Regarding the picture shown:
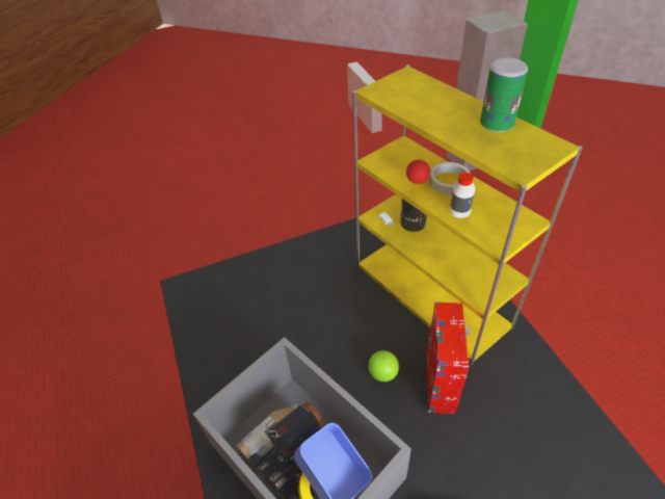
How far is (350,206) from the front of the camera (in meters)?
2.71

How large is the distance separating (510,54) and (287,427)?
213.1 centimetres

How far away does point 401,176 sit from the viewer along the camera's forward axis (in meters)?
1.18

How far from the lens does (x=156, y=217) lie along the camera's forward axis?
2.73 meters

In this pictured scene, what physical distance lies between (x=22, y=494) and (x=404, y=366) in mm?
1498

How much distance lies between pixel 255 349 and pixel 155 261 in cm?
137.0

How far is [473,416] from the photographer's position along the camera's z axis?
1180 millimetres

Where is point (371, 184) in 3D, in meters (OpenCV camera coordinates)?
(0.225, -0.375, 2.824)

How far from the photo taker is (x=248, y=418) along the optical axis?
3.948ft

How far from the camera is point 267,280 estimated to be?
59.30 inches

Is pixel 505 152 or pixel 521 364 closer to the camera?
pixel 505 152

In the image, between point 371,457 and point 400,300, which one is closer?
point 371,457

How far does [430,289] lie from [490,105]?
63.8 centimetres

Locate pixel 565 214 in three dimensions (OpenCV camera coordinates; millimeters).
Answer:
(1225, -183, 2572)

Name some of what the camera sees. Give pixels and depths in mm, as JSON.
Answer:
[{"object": "box", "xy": [446, 358], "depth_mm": 1037}, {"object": "bottle", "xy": [462, 195], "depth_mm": 1029}, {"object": "tray", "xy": [333, 465], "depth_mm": 978}]

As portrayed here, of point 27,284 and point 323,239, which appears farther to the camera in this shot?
point 27,284

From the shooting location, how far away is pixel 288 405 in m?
1.22

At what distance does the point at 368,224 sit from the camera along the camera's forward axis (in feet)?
4.44
